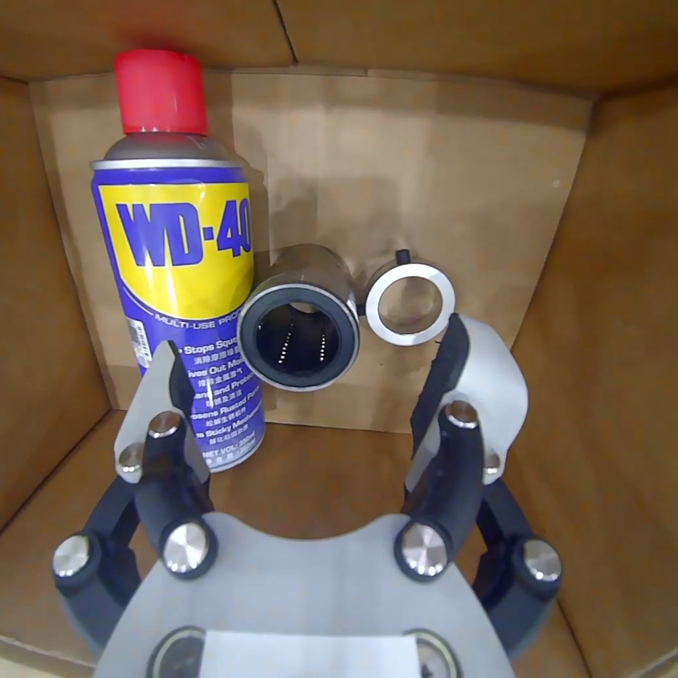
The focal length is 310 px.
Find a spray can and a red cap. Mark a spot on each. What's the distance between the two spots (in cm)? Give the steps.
Spray can: pixel (171, 195), depth ≈ 11.2 cm
Red cap: pixel (160, 85), depth ≈ 11.1 cm
Gap across the image ≈ 4.3 cm
Depth gap = 11.2 - 11.1 = 0.1 cm
Distance = √(gap across the image² + depth gap²) = √(4.3² + 0.1²) = 4.3 cm
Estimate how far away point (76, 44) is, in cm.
11.0
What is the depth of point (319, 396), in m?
0.223
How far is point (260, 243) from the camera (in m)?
0.180
